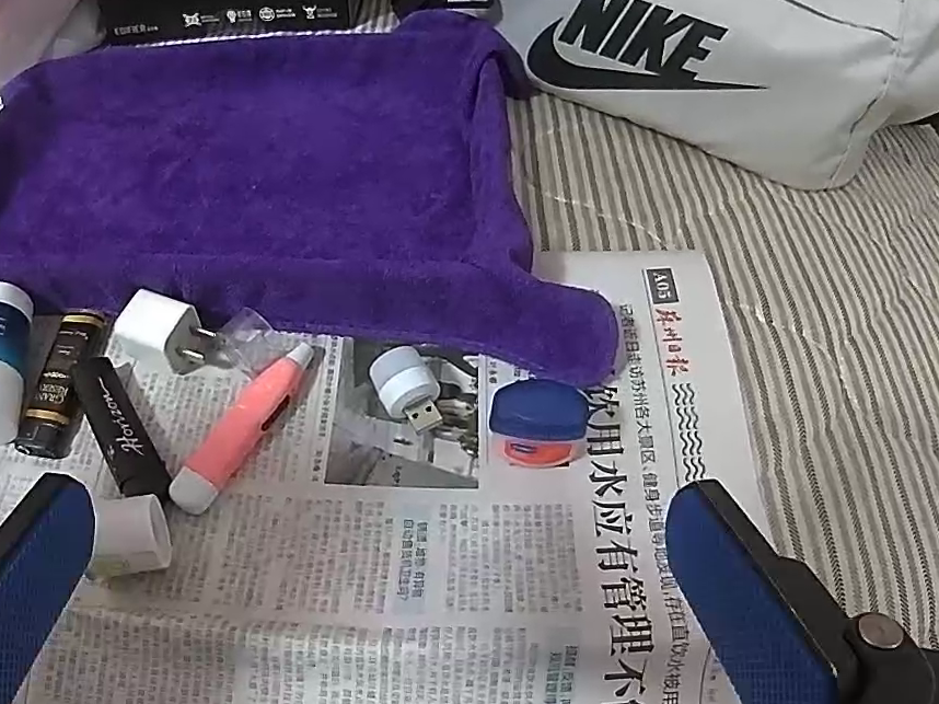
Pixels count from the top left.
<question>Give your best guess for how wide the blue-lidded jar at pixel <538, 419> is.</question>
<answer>Approx. 0.037 m</answer>
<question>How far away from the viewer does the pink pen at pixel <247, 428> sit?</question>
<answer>Approx. 0.265 m</answer>
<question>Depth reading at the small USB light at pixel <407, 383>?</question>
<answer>Approx. 0.260 m</answer>
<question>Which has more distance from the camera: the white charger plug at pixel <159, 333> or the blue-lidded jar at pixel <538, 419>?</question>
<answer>The white charger plug</answer>
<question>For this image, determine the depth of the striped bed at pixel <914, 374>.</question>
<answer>Approx. 0.258 m</answer>
